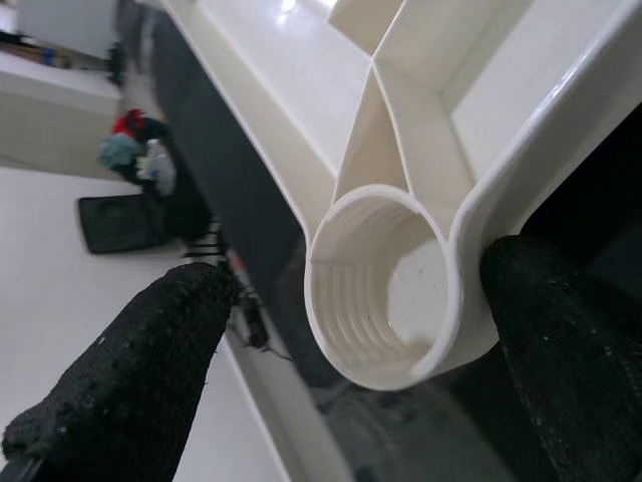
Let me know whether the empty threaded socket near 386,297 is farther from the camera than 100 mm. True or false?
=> True
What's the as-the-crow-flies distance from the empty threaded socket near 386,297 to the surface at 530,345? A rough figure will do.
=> 64 mm
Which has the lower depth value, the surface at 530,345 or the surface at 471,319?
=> The surface at 530,345
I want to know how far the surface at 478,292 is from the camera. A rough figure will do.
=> 93 mm
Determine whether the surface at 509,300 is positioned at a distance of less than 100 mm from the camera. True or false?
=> True
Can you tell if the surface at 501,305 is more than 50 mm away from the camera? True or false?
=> True
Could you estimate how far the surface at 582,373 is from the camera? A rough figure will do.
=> 64 mm
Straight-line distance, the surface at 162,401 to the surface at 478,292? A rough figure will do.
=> 68 mm
